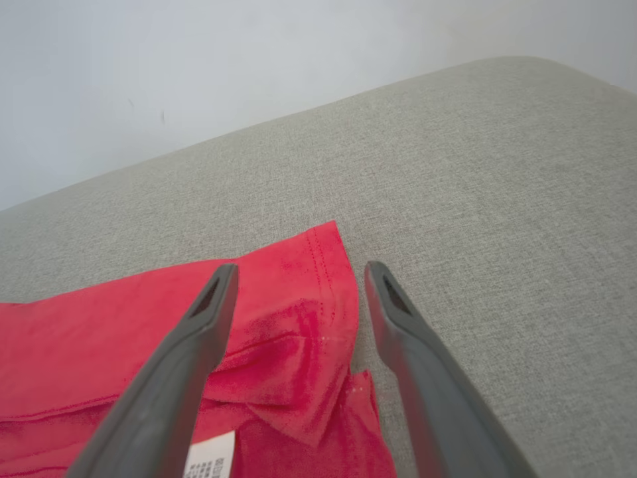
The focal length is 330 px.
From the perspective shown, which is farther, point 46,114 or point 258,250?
point 46,114

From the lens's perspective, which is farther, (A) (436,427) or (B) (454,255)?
(B) (454,255)

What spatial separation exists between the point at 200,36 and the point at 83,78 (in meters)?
0.185

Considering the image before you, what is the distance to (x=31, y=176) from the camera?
0.550 m

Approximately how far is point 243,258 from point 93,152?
499 mm

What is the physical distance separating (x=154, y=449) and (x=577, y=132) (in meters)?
0.297

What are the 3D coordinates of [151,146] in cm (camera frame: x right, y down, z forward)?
(-27.8, -15.4, 54.3)

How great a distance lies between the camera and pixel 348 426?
0.126 m

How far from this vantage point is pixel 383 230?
7.70 inches

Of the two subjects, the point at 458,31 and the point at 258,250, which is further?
the point at 458,31

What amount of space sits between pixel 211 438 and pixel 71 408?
3.08 inches

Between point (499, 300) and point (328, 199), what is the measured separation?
0.123 metres

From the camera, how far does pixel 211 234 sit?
0.227m

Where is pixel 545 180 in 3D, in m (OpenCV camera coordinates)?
(0.137, -0.035, 0.199)

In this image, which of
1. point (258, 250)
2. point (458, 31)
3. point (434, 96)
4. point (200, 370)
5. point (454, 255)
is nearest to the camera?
point (200, 370)

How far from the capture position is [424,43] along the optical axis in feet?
1.621

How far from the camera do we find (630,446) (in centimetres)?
10.4

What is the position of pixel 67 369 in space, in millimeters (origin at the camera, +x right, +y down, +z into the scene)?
(-135, 69, 163)

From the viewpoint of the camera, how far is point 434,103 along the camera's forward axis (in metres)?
0.304

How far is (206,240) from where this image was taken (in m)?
0.223

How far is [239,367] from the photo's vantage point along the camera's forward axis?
0.143m

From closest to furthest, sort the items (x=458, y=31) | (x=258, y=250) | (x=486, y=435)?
(x=486, y=435) < (x=258, y=250) < (x=458, y=31)

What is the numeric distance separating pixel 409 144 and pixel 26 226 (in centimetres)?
37.9
